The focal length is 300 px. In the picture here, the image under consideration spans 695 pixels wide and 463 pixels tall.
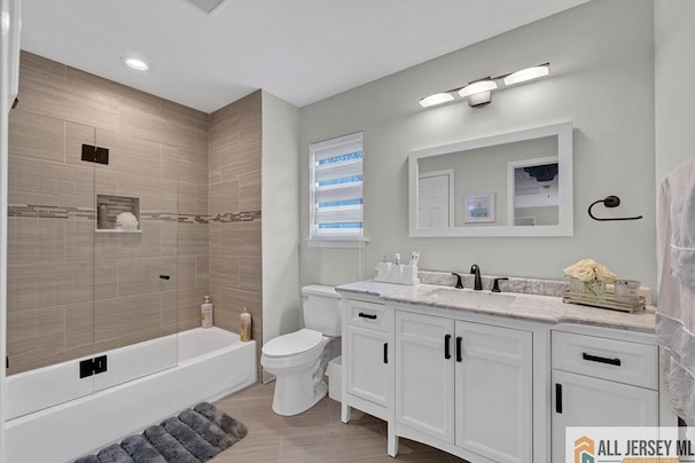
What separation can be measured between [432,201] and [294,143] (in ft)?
5.05

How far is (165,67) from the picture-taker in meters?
2.34

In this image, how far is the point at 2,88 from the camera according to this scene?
33 cm

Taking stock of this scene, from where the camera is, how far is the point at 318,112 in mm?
2945

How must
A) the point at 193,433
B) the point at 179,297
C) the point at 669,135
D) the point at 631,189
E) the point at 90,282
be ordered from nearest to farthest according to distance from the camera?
the point at 669,135
the point at 631,189
the point at 193,433
the point at 90,282
the point at 179,297

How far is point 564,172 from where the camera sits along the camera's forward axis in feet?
5.77

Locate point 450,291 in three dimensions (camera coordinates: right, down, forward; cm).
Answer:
(68, 40, 202)

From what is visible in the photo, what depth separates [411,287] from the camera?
214cm

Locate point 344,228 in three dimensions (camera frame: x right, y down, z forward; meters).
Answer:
(-0.03, -0.03, 2.77)

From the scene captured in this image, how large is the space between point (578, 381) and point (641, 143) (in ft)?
4.09

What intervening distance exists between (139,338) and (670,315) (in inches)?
133

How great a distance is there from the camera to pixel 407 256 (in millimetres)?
2376

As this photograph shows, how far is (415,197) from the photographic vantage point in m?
2.31

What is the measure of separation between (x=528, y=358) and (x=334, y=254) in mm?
1740

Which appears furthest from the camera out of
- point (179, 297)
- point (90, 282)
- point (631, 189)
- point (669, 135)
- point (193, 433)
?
point (179, 297)

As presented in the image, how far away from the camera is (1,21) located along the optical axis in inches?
13.0

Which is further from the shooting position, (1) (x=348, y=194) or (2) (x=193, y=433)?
(1) (x=348, y=194)

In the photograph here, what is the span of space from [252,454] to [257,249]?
151 centimetres

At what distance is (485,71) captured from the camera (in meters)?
2.05

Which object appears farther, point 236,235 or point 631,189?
point 236,235

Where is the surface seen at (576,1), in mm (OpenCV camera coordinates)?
(1283, -1290, 1721)

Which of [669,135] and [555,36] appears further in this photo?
[555,36]

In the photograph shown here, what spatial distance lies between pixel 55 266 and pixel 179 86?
5.66 ft
